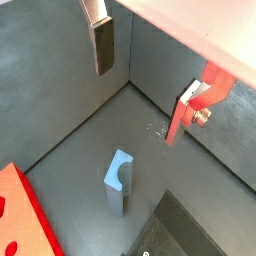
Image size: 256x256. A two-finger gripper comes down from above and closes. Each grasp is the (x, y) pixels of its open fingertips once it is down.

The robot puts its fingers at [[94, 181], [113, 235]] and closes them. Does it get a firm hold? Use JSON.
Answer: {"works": false, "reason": "slips"}

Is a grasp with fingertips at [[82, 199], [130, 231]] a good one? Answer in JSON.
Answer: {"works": false, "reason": "misses"}

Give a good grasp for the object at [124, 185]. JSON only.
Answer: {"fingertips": [[99, 166], [143, 192]]}

